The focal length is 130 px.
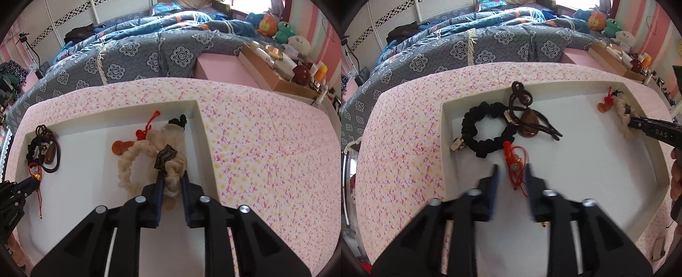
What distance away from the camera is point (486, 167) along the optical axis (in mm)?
136

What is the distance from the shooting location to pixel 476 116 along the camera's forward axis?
14.1cm

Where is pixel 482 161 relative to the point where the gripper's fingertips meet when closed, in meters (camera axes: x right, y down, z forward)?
(-0.032, -0.007, 0.008)

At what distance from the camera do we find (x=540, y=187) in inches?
3.31

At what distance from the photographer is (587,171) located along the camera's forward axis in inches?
5.41

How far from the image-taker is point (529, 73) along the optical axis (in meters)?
0.214

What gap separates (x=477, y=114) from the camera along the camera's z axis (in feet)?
0.467

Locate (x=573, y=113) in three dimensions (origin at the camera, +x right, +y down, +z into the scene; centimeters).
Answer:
(8.8, -3.2, 17.4)

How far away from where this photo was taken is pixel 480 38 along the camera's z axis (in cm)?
38.1

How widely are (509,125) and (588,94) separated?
0.512 feet

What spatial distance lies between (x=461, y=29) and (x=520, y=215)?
1165 mm

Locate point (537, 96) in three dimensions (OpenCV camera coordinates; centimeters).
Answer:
(3.5, -5.3, 17.1)

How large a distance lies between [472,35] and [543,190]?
0.548 meters

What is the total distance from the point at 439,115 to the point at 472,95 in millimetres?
68

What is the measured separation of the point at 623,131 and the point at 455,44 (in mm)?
556

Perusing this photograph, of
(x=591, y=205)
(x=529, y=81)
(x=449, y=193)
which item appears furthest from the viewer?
(x=529, y=81)

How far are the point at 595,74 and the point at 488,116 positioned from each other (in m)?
0.263

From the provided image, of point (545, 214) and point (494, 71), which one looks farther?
point (494, 71)

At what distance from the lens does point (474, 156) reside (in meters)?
0.141

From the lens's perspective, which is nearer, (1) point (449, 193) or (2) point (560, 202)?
(2) point (560, 202)

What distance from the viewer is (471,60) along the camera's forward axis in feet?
1.435

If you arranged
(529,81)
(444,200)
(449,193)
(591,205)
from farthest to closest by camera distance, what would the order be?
(529,81)
(444,200)
(449,193)
(591,205)

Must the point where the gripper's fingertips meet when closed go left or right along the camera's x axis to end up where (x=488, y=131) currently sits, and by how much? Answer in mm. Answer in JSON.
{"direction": "left", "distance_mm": 27}

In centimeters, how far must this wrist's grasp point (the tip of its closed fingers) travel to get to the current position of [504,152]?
2.2

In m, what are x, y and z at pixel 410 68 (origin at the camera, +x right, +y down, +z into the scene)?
(-0.397, -0.265, 0.351)

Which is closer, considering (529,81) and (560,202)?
(560,202)

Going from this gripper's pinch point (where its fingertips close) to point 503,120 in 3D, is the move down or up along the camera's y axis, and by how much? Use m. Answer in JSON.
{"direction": "up", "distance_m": 0.053}
